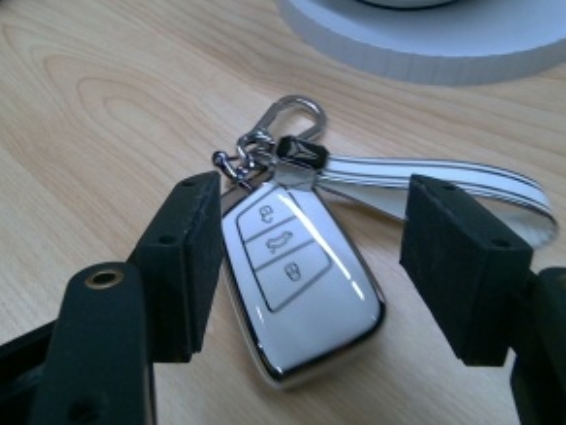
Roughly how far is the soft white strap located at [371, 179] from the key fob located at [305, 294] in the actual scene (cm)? 4.2
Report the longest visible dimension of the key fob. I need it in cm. 5.6
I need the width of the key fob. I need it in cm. 3.8
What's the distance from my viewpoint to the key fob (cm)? 11.9
